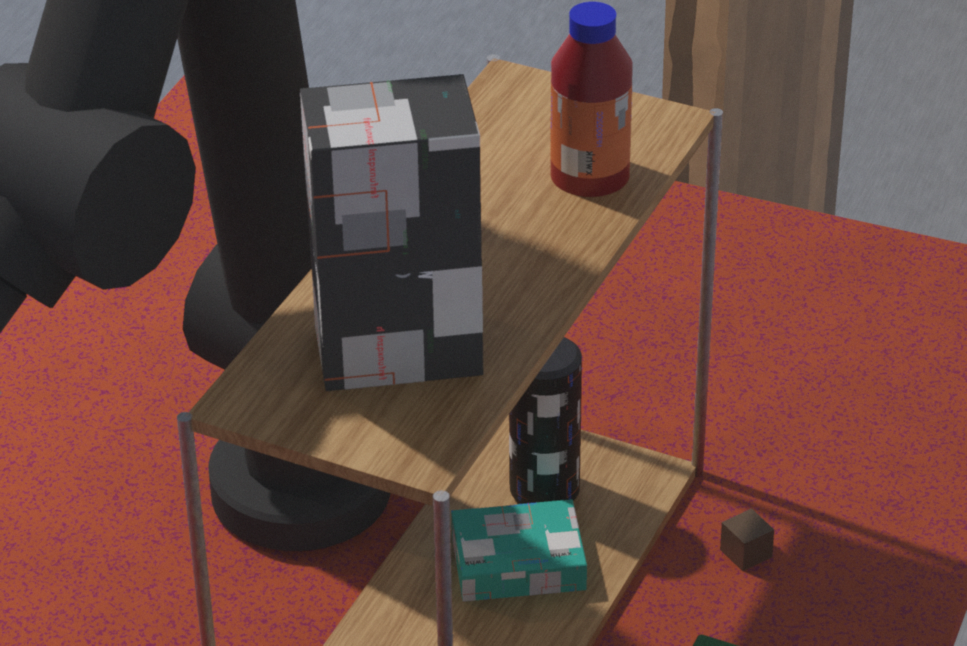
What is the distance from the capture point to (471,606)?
188.1 cm

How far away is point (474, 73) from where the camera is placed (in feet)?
13.255

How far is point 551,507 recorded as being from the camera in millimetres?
1925

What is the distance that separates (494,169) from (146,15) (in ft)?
1.005

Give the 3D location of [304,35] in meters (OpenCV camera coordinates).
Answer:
(-0.282, -0.451, 4.132)

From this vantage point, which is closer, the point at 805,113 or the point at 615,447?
the point at 615,447

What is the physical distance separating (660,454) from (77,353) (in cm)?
48.6

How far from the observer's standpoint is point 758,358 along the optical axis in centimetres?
211.5

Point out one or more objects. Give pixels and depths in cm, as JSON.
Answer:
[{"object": "can", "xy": [548, 431], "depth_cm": 190.7}, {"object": "bottle", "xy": [591, 105], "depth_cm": 168.1}]

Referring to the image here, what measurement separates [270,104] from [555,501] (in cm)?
39.9

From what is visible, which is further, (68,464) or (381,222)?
(68,464)

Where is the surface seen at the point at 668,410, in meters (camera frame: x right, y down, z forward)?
(0.145, 0.069, 2.066)

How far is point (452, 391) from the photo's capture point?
157.0cm

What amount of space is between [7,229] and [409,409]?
10.15 inches

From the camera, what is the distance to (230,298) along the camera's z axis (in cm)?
185.3

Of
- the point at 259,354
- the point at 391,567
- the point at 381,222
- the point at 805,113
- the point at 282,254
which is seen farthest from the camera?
the point at 805,113

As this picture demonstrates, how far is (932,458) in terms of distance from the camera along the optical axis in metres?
2.018

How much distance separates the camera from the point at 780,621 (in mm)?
1880
